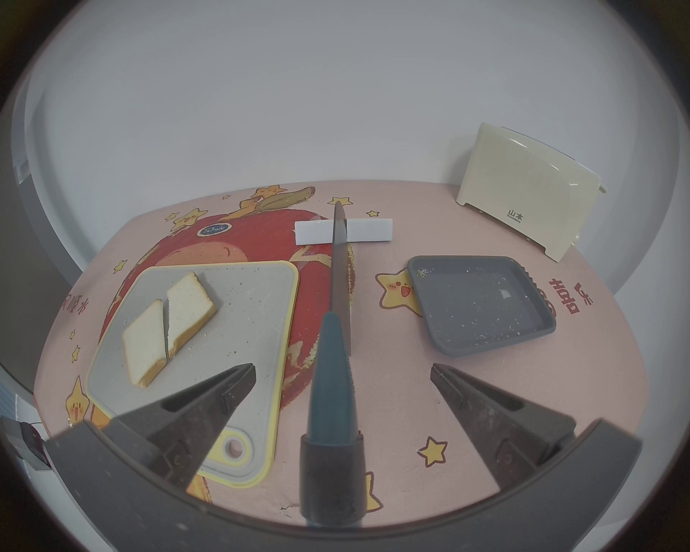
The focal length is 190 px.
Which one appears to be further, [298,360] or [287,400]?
[298,360]

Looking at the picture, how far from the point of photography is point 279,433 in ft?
0.312

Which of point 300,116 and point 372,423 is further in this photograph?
point 300,116

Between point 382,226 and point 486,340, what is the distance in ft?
0.525

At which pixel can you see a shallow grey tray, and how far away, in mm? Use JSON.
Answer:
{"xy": [481, 303], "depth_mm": 161}

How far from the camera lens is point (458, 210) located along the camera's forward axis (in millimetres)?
298

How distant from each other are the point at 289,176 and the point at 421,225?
0.978 ft

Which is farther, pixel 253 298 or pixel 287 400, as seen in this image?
pixel 253 298

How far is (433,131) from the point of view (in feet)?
1.009

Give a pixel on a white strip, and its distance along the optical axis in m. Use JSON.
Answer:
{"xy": [366, 230], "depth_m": 0.215}

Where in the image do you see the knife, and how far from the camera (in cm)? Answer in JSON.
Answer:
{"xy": [335, 338], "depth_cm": 7.9}

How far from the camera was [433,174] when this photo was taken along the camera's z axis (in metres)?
0.378

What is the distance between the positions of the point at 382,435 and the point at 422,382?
0.046 metres

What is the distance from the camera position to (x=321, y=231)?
0.705 feet

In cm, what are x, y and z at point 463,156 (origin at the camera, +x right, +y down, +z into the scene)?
(27.5, -27.8, 34.1)

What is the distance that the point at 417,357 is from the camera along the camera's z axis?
0.131 m

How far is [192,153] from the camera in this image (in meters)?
0.298

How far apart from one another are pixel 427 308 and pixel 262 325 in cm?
14.0

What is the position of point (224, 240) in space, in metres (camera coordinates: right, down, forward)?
(-0.175, -0.051, 0.240)

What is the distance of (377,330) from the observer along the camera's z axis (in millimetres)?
149
